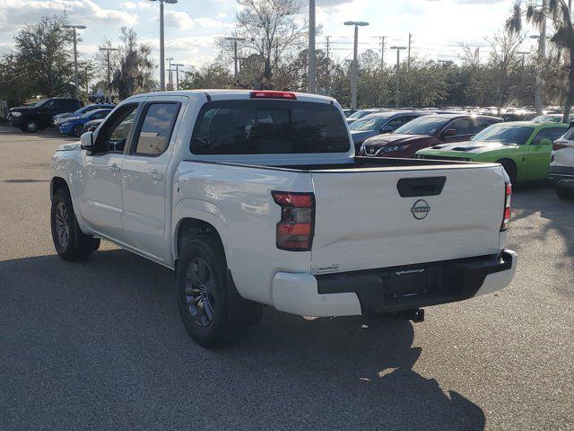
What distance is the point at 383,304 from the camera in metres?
4.36

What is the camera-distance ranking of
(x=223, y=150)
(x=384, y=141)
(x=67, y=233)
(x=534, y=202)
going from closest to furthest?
(x=223, y=150) < (x=67, y=233) < (x=534, y=202) < (x=384, y=141)

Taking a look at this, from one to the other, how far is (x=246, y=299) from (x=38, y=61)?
57.4 meters

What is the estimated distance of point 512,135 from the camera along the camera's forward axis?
14.8 metres

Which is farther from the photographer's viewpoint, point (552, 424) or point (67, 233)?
point (67, 233)

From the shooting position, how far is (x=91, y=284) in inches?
271

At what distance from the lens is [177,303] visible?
18.5 ft

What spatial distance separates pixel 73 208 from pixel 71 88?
54611 millimetres

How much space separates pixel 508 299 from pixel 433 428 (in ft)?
9.62

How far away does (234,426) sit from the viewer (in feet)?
12.6

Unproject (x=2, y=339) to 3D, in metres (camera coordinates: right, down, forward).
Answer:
(-2.15, 0.94, 5.24)

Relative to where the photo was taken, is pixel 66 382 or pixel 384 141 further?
pixel 384 141

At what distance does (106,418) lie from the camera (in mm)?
3934

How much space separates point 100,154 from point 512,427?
4.62 m

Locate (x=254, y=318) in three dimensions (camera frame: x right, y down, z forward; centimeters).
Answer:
(-23, 73, 489)

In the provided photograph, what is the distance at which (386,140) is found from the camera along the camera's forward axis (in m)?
16.5

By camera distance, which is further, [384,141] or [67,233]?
[384,141]

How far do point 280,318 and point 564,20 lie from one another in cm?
2115

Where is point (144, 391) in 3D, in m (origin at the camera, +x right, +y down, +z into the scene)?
(-0.88, 1.09, 4.30)

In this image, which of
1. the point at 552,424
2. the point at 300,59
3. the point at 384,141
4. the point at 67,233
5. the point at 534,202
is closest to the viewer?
the point at 552,424

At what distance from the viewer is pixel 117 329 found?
5480mm

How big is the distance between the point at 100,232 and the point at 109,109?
105 feet

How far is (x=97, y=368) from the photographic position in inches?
184
